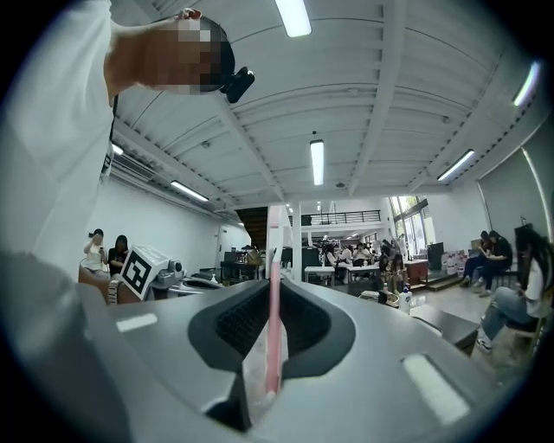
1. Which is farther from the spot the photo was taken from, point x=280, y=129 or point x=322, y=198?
When point x=280, y=129 and point x=322, y=198 are compared by camera distance, the farther is point x=322, y=198.
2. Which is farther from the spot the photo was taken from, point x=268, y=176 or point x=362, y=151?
When point x=268, y=176 and point x=362, y=151 are compared by camera distance, the farther is point x=268, y=176.
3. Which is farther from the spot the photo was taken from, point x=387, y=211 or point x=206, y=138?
When point x=387, y=211 and point x=206, y=138 are compared by camera distance, the farther is point x=387, y=211.
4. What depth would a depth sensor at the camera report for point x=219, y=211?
Measured from the camera, point x=219, y=211 is 4.44 metres away.
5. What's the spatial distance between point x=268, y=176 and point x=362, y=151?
Point x=268, y=176 and point x=362, y=151 are 1.87 metres apart.
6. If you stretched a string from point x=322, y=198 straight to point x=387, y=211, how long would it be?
The 3D distance between point x=322, y=198 and point x=387, y=211 comes to 3.74 metres.
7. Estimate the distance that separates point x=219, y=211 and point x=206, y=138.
In the real scene, point x=219, y=211 and point x=206, y=138 are separated by 3.00 metres, point to point.
